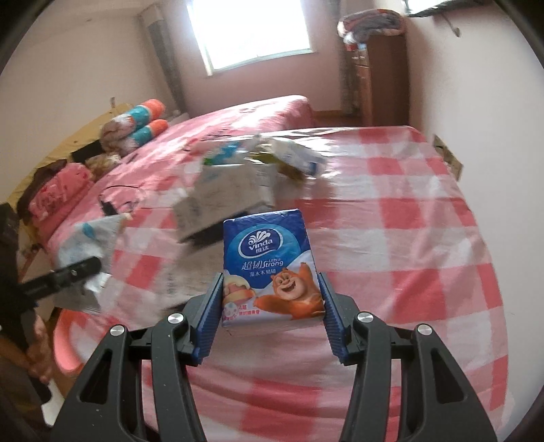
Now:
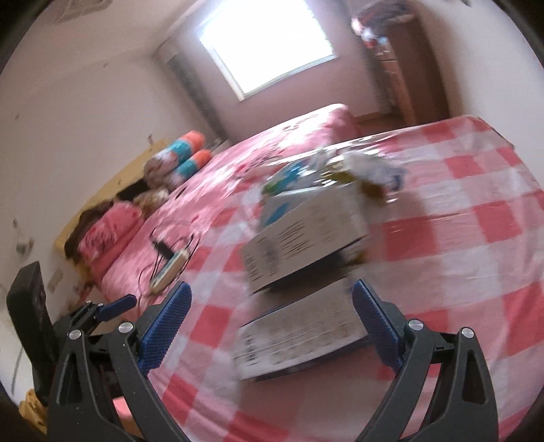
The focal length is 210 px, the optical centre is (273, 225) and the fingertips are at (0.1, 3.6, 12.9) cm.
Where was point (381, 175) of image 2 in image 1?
[300, 161]
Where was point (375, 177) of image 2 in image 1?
[293, 161]
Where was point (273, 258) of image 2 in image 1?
[196, 214]
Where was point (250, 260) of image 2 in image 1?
[179, 216]
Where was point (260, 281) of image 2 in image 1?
[185, 232]
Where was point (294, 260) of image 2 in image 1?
[212, 216]
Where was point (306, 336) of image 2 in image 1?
[213, 273]
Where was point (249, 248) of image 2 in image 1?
[180, 206]
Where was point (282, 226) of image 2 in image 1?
[207, 189]
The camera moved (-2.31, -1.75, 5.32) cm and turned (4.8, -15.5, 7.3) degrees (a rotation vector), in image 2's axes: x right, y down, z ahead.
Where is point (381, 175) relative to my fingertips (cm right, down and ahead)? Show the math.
Same point in image 1: (300, 161)
Lens distortion: too large to triangulate
Depth by eye ≈ 20.8 cm
Right of the camera ≈ 12.0 cm
Down from the camera ≈ -5.5 cm
Offset = (right, down, depth) − fingertips = (12.0, -5.5, 20.8) − (0.1, 3.6, 12.9) = (11.9, -9.1, 7.9) cm
Is that point where the fingertips would close? no
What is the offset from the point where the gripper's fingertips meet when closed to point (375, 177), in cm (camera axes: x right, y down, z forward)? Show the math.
Same point in image 1: (293, 161)
Lens distortion: too large to triangulate
Depth by eye ≈ 20.8 cm
Right of the camera ≈ 11.2 cm
Down from the camera ≈ -5.3 cm
Offset = (right, down, depth) − fingertips = (11.2, -5.3, 20.8) − (0.1, 3.6, 12.9) = (11.1, -8.9, 7.9) cm
Is that point where the fingertips would close? no
